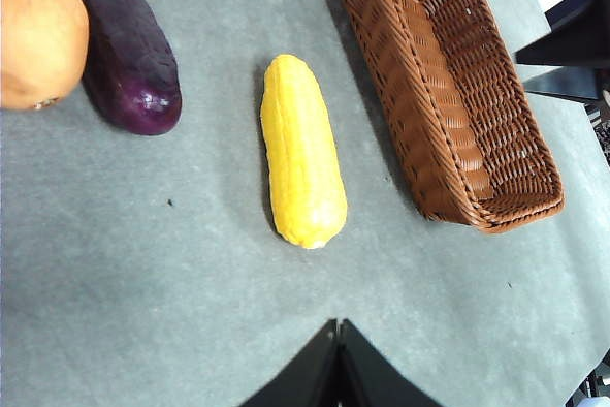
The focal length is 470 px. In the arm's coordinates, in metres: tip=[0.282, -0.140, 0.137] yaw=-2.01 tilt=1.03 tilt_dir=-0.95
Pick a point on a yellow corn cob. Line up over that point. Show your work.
Yellow corn cob: at (308, 198)
Going straight down, the gripper lands at: (167, 398)
Error right in the image ~ 0.049 m
Error up in the image ~ 0.112 m
Image right, in the arm's axes = (cos(yaw), sin(yaw)) = (cos(-2.01), sin(-2.01)) = (-0.425, -0.905)
Image up, in the arm's axes = (-sin(yaw), cos(yaw)) = (0.905, -0.425)
Move = error right * image right + error up * image up = 0.049 * (-0.425, -0.905) + 0.112 * (0.905, -0.425) = (0.081, -0.092) m
Goal = tip + move = (0.282, -0.140) + (0.081, -0.092) = (0.363, -0.232) m
Distance to move = sqrt(0.081**2 + (-0.092)**2) = 0.123 m
Lined up before the move (within 0.02 m)? 0.123 >= 0.02, so no
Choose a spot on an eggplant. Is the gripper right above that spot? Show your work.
Eggplant: at (129, 76)
Going straight down, the gripper lands at: (167, 398)
Error right in the image ~ -0.057 m
Error up in the image ~ 0.133 m
Image right, in the arm's axes = (cos(yaw), sin(yaw)) = (cos(-2.01), sin(-2.01)) = (-0.425, -0.905)
Image up, in the arm's axes = (-sin(yaw), cos(yaw)) = (0.905, -0.425)
Move = error right * image right + error up * image up = -0.057 * (-0.425, -0.905) + 0.133 * (0.905, -0.425) = (0.145, -0.005) m
Goal = tip + move = (0.282, -0.140) + (0.145, -0.005) = (0.427, -0.145) m
Distance to move = sqrt(0.145**2 + (-0.005)**2) = 0.145 m
Lined up (within 0.02 m)? 0.145 >= 0.02, so no
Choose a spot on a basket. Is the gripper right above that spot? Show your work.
Basket: at (476, 159)
Going straight down, the gripper lands at: (167, 398)
Error right in the image ~ 0.277 m
Error up in the image ~ 0.264 m
Image right, in the arm's axes = (cos(yaw), sin(yaw)) = (cos(-2.01), sin(-2.01)) = (-0.425, -0.905)
Image up, in the arm's axes = (-sin(yaw), cos(yaw)) = (0.905, -0.425)
Move = error right * image right + error up * image up = 0.277 * (-0.425, -0.905) + 0.264 * (0.905, -0.425) = (0.121, -0.363) m
Goal = tip + move = (0.282, -0.140) + (0.121, -0.363) = (0.403, -0.503) m
Distance to move = sqrt(0.121**2 + (-0.363)**2) = 0.383 m
Lined up (within 0.02 m)? 0.383 >= 0.02, so no
